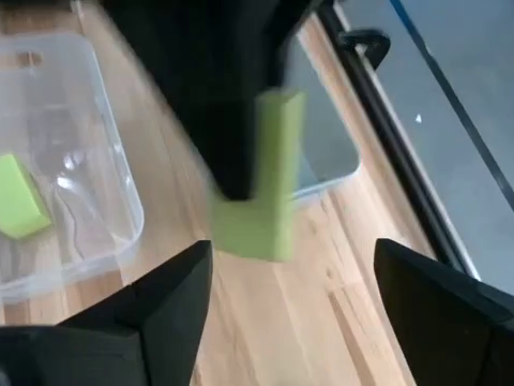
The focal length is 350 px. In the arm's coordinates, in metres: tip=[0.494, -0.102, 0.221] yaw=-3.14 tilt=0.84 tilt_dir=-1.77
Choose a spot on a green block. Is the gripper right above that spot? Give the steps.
Green block: at (12, 194)
Going straight down, the gripper lands at: (220, 324)
Offset right in the picture ≈ -0.175 m
Offset up in the picture ≈ 0.086 m
Picture right, in the arm's axes = (cos(yaw), sin(yaw)) = (cos(-3.14), sin(-3.14)) = (-1.000, -0.002)
Picture up, in the arm's axes = (-sin(yaw), cos(yaw)) = (0.002, -1.000)
Move = offset right · picture right + offset up · picture up = -0.175 · (-1.000, -0.002) + 0.086 · (0.002, -1.000) = (0.175, -0.086) m
New position = tip + move = (0.494, -0.102) + (0.175, -0.086) = (0.669, -0.188) m
Distance to move = √(0.175² + (-0.086)²) = 0.195 m
Lined up (within 0.02 m)? 0.195 ≥ 0.02, so no
